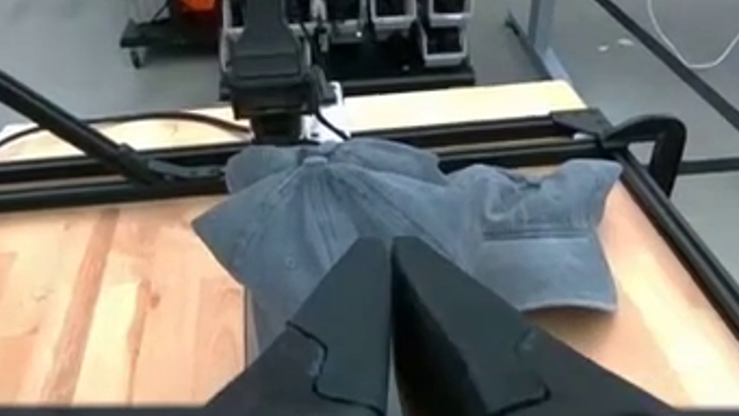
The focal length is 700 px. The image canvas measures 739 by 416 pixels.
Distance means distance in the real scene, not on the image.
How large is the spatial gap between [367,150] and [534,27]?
96.55 inches

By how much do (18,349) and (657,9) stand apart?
3229 millimetres

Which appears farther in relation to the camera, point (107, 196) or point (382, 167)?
point (107, 196)

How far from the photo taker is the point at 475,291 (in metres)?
0.09

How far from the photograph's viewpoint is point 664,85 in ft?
8.78

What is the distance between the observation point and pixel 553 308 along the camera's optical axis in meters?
0.63

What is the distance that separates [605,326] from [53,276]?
506 mm

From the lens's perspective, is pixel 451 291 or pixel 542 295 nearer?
pixel 451 291

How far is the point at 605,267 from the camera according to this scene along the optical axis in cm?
63.4

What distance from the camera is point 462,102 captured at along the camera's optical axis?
88.8cm

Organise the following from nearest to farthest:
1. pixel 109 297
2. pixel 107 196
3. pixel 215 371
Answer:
1. pixel 215 371
2. pixel 109 297
3. pixel 107 196

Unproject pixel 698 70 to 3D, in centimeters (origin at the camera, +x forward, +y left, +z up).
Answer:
(276.5, -127.1, 53.9)

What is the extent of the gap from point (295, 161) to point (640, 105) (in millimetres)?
2326

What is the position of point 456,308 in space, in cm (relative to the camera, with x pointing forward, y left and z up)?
(8.0, -0.9, -1.1)

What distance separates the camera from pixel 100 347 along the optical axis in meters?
0.59

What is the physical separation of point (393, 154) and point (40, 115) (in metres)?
0.39

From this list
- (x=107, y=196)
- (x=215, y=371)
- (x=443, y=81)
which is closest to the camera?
(x=215, y=371)

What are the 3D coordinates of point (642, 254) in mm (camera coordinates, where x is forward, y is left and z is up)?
(680, -254, -42)

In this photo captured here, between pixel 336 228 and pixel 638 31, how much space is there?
9.638ft

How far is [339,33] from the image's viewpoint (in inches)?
93.44

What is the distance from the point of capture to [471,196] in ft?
2.21

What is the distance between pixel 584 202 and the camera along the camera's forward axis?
0.66 meters

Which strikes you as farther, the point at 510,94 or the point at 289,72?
the point at 510,94
